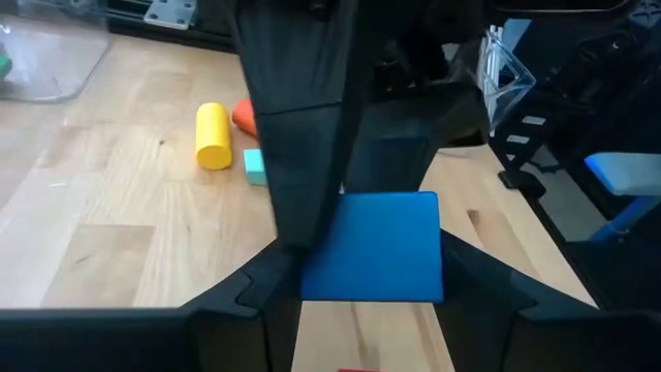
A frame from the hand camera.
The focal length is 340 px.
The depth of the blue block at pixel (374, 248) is 89 millimeters.
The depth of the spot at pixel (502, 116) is 401 millimeters.
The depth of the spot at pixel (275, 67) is 91 millimeters.
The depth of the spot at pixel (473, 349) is 75 millimeters.
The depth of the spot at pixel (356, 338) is 223 millimeters.
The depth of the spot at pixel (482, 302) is 70 millimeters.
